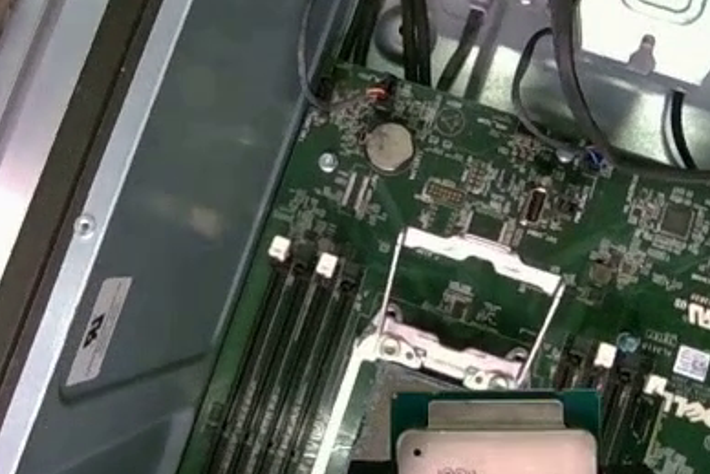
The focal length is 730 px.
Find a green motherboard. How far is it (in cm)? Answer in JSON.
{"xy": [698, 328], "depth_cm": 29.4}
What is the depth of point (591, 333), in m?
0.296
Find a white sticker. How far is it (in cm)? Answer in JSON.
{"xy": [112, 293], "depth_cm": 19.8}
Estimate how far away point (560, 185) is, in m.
0.304
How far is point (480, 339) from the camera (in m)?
0.298
